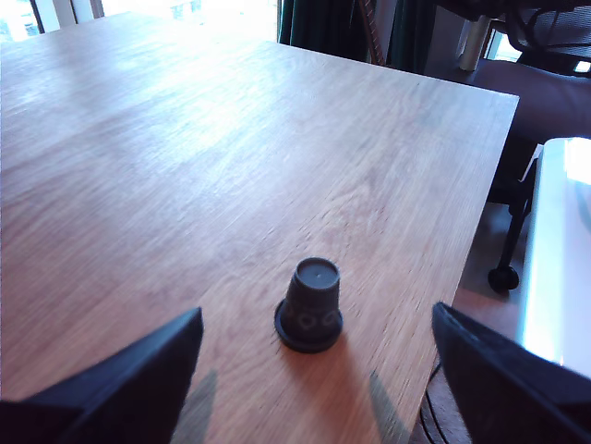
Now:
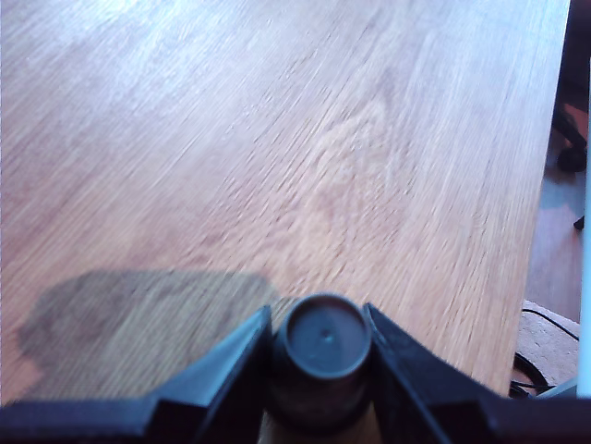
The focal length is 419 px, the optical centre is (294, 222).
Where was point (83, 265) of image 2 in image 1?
[186, 265]
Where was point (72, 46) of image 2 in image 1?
[182, 163]
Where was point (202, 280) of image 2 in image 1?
[251, 273]
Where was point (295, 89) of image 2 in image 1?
[311, 180]
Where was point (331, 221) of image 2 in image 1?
[331, 246]
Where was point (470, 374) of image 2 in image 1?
[416, 325]
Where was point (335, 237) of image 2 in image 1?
[332, 254]
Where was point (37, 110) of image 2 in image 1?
[162, 194]
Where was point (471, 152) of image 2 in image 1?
[427, 211]
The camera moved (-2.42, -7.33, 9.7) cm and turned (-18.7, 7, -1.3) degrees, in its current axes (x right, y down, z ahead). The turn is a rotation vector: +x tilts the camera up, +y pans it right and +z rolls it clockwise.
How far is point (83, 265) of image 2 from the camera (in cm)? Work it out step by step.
Match in image 1: (186, 265)
Lens distortion: small
Corrected for the turn = (186, 265) rotated by (18.7, -7, 1.3) degrees = (126, 122)
Parallax in y = 122 − 265 = -143 px
Pixels from centre = 122 − 222 = -100 px
Depth = (focal length × move down − pixels from centre × move ahead) ÷ parallax = (419 × (-7.33) − (-100) × 9.7) ÷ (-143) = (-3071.27 − (-970)) ÷ (-143) = -2101.27 ÷ (-143) = 14.7 cm
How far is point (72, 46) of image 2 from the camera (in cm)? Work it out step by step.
Match in image 1: (182, 163)
Lens distortion: small
Corrected for the turn = (182, 163) rotated by (18.7, -7, 1.3) degrees = (112, 1)
Parallax in y = 1 − 46 = -45 px
Pixels from centre = 1 − 222 = -221 px
Depth = (focal length × move down − pixels from centre × move ahead) ÷ parallax = (419 × (-7.33) − (-221) × 9.7) ÷ (-45) = (-3071.27 − (-2143.7)) ÷ (-45) = -927.57 ÷ (-45) = 20.6 cm
